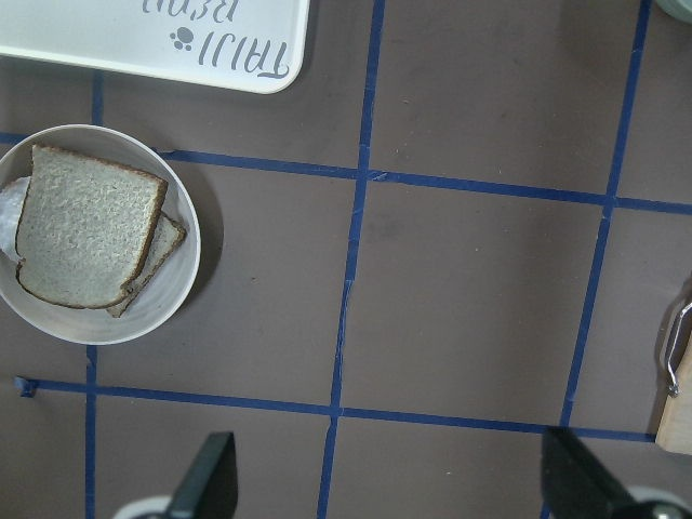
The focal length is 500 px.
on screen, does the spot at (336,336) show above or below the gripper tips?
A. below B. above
B
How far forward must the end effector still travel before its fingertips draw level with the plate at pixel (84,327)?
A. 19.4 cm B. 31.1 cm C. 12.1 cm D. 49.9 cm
B
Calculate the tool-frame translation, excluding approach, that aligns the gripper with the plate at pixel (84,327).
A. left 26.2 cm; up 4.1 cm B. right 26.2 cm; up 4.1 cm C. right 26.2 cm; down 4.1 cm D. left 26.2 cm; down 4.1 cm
D
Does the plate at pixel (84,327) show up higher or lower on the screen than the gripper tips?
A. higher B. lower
A
